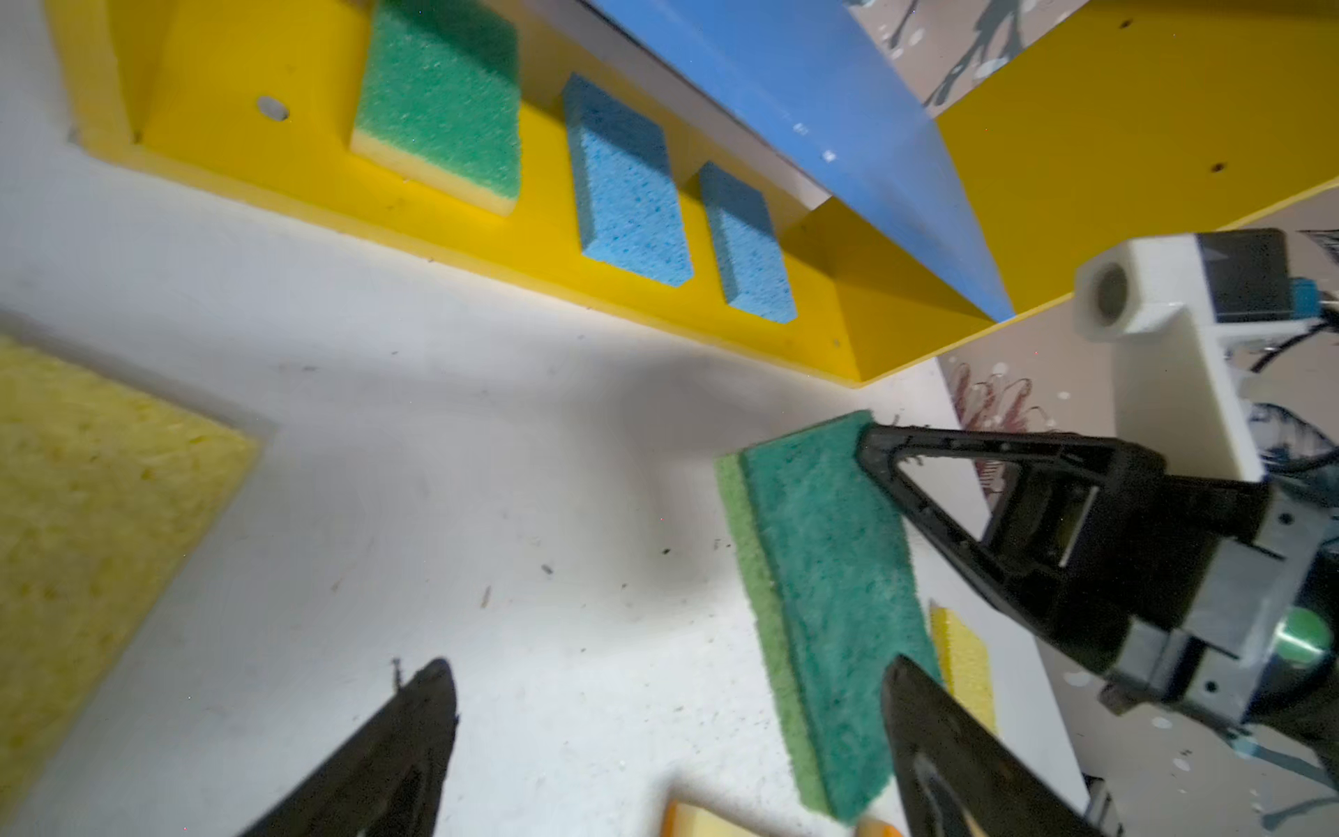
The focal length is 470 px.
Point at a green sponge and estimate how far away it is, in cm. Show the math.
Position in the image: (441, 102)
Opposite edges: (361, 86), (518, 113)
Size in pixels = √((518 − 361)² + (113 − 86)²) = 159 px
Actual size ≈ 7.2 cm
Distance from the camera = focal length × actual size / size in pixels = 470 × 7.2 / 159 = 21.3 cm
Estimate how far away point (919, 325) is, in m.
0.432
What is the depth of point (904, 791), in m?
0.086
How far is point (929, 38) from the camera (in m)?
0.511
